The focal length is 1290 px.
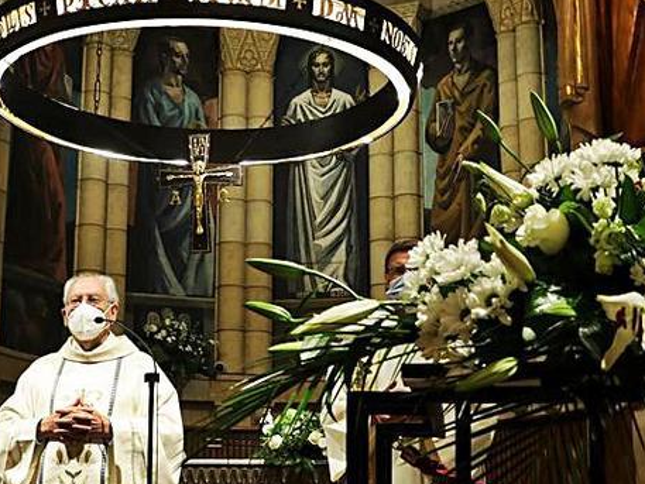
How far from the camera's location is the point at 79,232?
46.5ft

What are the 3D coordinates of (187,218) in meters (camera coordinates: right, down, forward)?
(-1.57, -0.28, 14.86)

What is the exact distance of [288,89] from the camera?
15461mm

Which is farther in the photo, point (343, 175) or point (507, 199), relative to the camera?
point (343, 175)

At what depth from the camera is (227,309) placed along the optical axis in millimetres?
14586

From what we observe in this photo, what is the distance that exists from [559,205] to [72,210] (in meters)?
12.4

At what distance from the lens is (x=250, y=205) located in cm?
1507

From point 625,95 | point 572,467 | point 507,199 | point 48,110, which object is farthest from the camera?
point 48,110

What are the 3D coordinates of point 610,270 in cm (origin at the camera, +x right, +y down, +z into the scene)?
(45, 4, 208)

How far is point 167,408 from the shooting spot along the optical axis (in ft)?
18.4

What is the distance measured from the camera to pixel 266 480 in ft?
18.8

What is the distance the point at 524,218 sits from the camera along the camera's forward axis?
7.14ft

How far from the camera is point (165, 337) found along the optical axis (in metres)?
13.5

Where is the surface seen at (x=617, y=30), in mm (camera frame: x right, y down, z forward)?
(1235, -889, 5505)

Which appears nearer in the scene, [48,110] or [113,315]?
[113,315]

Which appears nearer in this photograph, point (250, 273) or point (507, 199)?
point (507, 199)

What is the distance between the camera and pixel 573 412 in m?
2.06

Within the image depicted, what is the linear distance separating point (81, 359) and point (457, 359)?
394 centimetres

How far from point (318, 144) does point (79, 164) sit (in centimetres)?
442

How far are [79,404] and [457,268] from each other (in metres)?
3.63

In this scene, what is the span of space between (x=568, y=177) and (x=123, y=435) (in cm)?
374

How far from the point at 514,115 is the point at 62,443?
9190 mm

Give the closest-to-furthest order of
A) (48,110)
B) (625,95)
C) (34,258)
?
(625,95) → (48,110) → (34,258)
